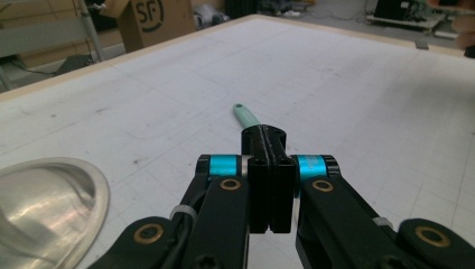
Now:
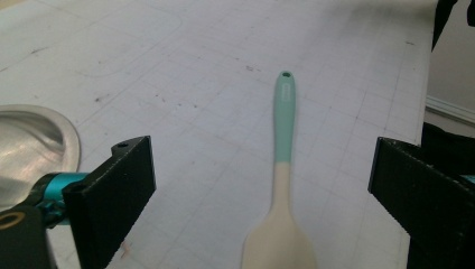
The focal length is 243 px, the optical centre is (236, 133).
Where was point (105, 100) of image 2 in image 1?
[143, 163]
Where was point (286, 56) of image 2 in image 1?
[327, 137]
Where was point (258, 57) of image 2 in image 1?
[297, 135]
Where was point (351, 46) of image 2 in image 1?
[402, 132]
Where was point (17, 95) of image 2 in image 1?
[73, 149]
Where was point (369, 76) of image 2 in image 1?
[424, 170]
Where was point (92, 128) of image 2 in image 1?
[123, 190]
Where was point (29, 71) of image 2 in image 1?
[90, 127]
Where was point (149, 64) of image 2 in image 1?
[190, 131]
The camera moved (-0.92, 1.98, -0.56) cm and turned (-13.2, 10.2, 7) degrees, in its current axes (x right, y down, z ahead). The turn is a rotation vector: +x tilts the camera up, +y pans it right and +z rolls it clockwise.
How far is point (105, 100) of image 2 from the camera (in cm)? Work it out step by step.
In image 1: (143, 163)
Lens distortion: small
Without the rotation = (143, 163) rotated by (13.2, -10.2, -7) degrees = (91, 122)
Disparity in y = 122 − 100 = 22 px
Pixels from centre = 122 − 133 = -11 px
Depth = (focal length × move down − pixels from centre × move ahead) ÷ disparity = (243 × 1.98 − (-11) × (-0.56)) ÷ 22 = (481.14 − 6.16) ÷ 22 = 474.98 ÷ 22 = 21.6 cm
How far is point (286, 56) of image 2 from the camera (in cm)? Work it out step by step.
In image 1: (327, 137)
Lens distortion: small
Without the rotation = (327, 137) rotated by (13.2, -10.2, -7) degrees = (278, 73)
Disparity in y = 73 − 56 = 17 px
Pixels from centre = 73 − 133 = -60 px
Depth = (focal length × move down − pixels from centre × move ahead) ÷ disparity = (243 × 1.98 − (-60) × (-0.56)) ÷ 17 = (481.14 − 33.6) ÷ 17 = 447.54 ÷ 17 = 26.3 cm
